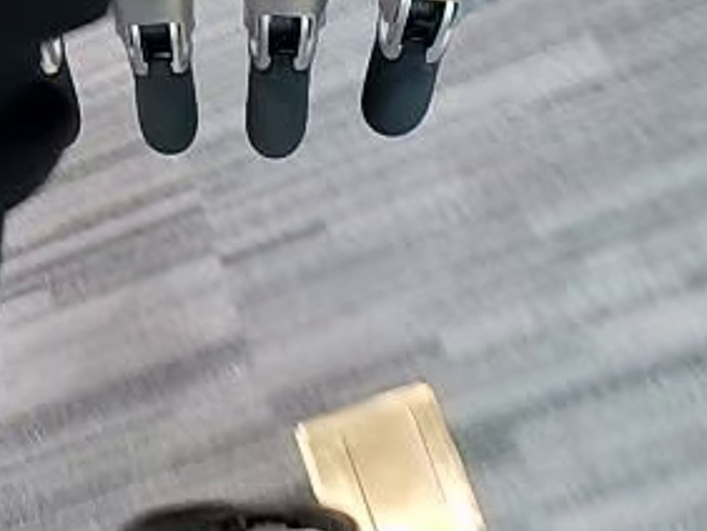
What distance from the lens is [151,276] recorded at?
0.630 meters

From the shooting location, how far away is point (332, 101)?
0.667m

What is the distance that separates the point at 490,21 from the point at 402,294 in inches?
9.31

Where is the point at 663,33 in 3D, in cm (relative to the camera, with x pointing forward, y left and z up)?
(67.5, -23.0, 17.5)

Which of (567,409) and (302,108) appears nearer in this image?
(302,108)

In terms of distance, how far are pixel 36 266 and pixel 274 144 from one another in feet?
1.637

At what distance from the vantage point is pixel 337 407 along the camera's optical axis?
0.608 m

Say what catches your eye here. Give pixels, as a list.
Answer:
- brass floor plate [389,469]

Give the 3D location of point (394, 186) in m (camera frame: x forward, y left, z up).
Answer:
(0.645, -0.030, 0.061)

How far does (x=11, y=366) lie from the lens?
2.024ft

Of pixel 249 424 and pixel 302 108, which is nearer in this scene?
pixel 302 108

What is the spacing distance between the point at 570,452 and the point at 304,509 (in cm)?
19.6

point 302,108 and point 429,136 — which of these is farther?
point 429,136

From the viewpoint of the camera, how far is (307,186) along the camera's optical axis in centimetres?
64.5

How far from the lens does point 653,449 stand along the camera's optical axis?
0.604 meters

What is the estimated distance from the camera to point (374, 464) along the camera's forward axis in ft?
1.954

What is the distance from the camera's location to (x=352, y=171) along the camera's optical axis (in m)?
0.648

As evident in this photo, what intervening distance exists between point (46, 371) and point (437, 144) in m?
0.366
